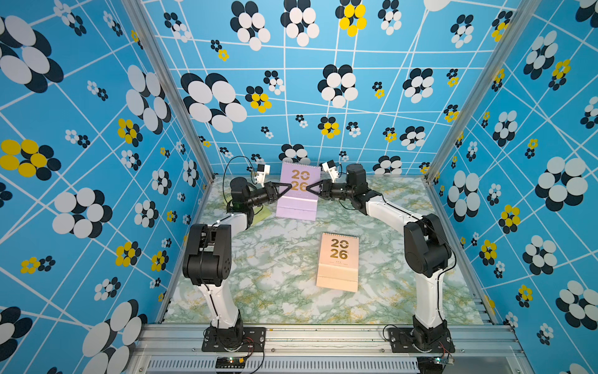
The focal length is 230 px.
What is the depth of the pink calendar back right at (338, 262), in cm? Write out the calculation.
Actual size ~ 15.6 cm
Endpoints: (317, 262), (358, 263)
Size in the image = sqrt((358 - 317)**2 + (263 - 262)**2) = 41 px
Distance from the camera = focal length * actual size / size in the image = 230 * 15.6 / 41 = 87.5 cm
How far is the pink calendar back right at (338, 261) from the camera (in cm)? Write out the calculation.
Actual size ~ 21.3 cm
Endpoints: (337, 289), (338, 233)
Size in the image = sqrt((338 - 337)**2 + (289 - 233)**2) = 56 px
Distance from the camera = focal length * actual size / size in the image = 230 * 21.3 / 56 = 87.5 cm
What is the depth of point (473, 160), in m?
0.958
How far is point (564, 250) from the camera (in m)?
0.619
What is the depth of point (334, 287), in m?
0.839
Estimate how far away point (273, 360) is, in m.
0.723
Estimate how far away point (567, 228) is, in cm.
60.5
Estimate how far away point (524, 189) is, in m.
0.726
